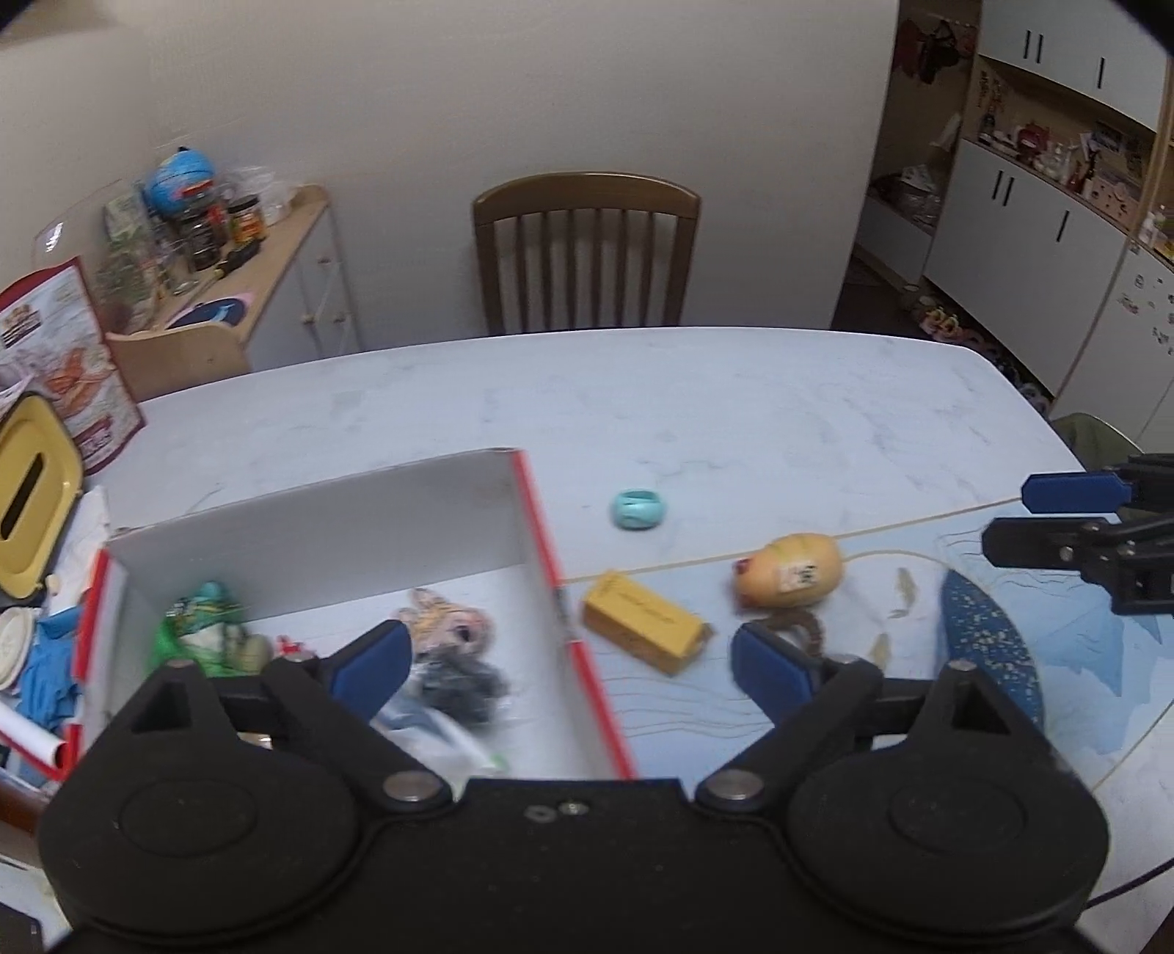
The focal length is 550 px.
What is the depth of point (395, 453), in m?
0.45
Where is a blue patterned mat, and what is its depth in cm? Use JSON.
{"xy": [991, 646], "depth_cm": 32.8}
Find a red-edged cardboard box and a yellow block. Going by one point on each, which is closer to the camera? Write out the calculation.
Red-edged cardboard box: at (540, 529), depth ≈ 26.7 cm
Yellow block: at (646, 621), depth ≈ 31.8 cm
Comparison: 26.7 < 31.8
Answer: red-edged cardboard box
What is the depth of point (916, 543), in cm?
39.8
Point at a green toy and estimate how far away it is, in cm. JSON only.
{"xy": [202, 624], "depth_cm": 27.4}
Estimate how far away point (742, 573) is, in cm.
34.4
